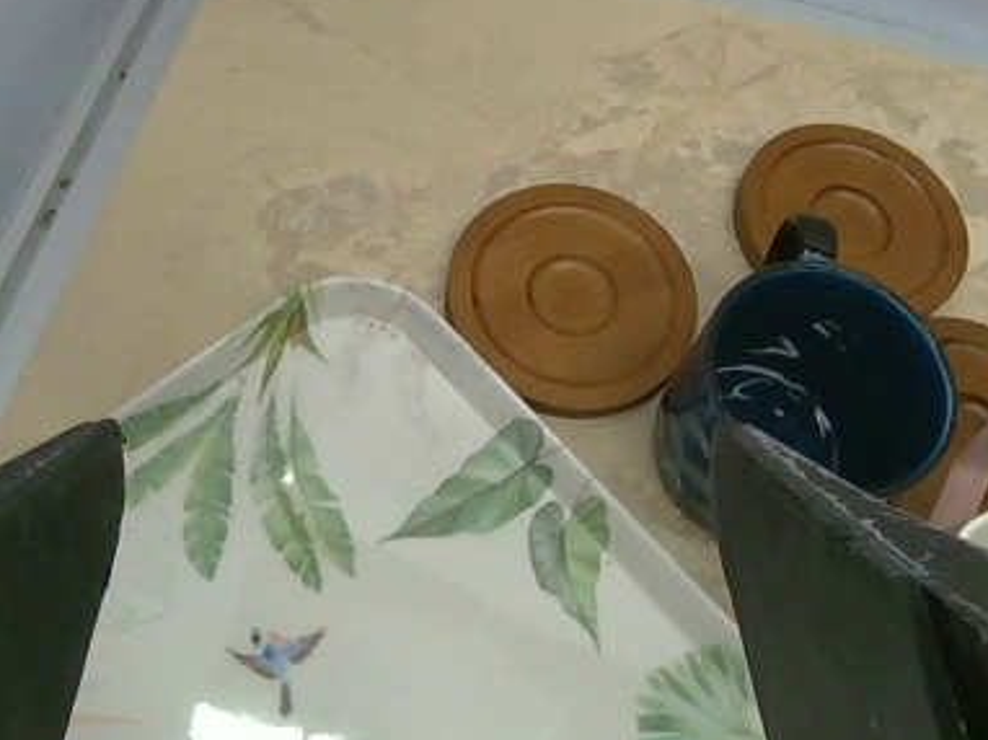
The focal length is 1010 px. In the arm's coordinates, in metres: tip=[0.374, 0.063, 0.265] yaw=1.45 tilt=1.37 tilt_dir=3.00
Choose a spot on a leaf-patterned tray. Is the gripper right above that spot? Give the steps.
Leaf-patterned tray: at (397, 661)
Spot straight below the gripper: (377, 694)
Offset right in the image ≈ 0.007 m
Offset up in the image ≈ 0.011 m
Image right, in the arm's axes = (cos(yaw), sin(yaw)) = (cos(1.45), sin(1.45)) = (0.121, 0.993)
Image up, in the arm's axes = (-sin(yaw), cos(yaw)) = (-0.993, 0.121)
Move = offset right · image right + offset up · image up = 0.007 · (0.121, 0.993) + 0.011 · (-0.993, 0.121) = (-0.010, 0.008) m
New position = tip + move = (0.374, 0.063) + (-0.010, 0.008) = (0.364, 0.071) m
Length of the move = √((-0.010)² + 0.008²) = 0.013 m
Lined up (within 0.02 m)? 0.013 < 0.02, so yes
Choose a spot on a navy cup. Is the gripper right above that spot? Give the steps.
Navy cup: at (810, 355)
Spot straight below the gripper: (377, 694)
Offset right in the image ≈ 0.163 m
Offset up in the image ≈ 0.118 m
Image right, in the arm's axes = (cos(yaw), sin(yaw)) = (cos(1.45), sin(1.45)) = (0.121, 0.993)
Image up, in the arm's axes = (-sin(yaw), cos(yaw)) = (-0.993, 0.121)
Move = offset right · image right + offset up · image up = 0.163 · (0.121, 0.993) + 0.118 · (-0.993, 0.121) = (-0.097, 0.176) m
New position = tip + move = (0.374, 0.063) + (-0.097, 0.176) = (0.277, 0.239) m
Length of the move = √((-0.097)² + 0.176²) = 0.201 m
Lined up (within 0.02 m)? 0.201 ≥ 0.02, so no
